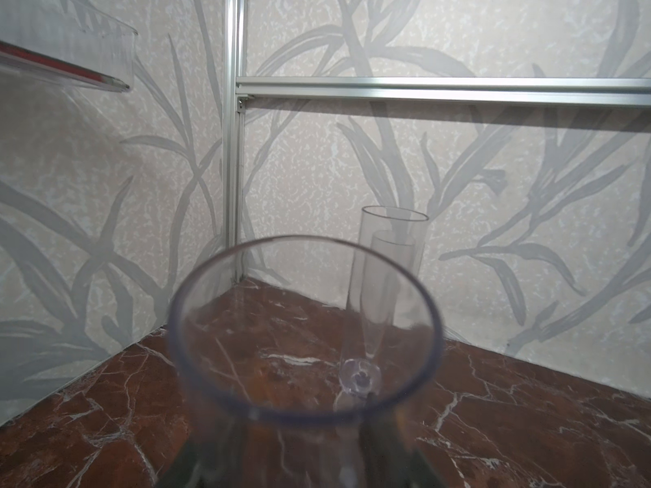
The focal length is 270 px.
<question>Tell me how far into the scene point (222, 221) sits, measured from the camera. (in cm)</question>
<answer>I'd estimate 62.5 centimetres.</answer>
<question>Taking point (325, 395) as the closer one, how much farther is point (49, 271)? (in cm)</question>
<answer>The gap is 21.3 centimetres.</answer>
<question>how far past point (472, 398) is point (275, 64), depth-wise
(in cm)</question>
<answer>About 14.9 centimetres.</answer>
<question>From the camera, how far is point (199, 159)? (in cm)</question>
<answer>Point (199, 159) sits about 52.5 centimetres away.</answer>
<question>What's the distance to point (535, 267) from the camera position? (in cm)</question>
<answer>Estimated at 50.3 centimetres.</answer>
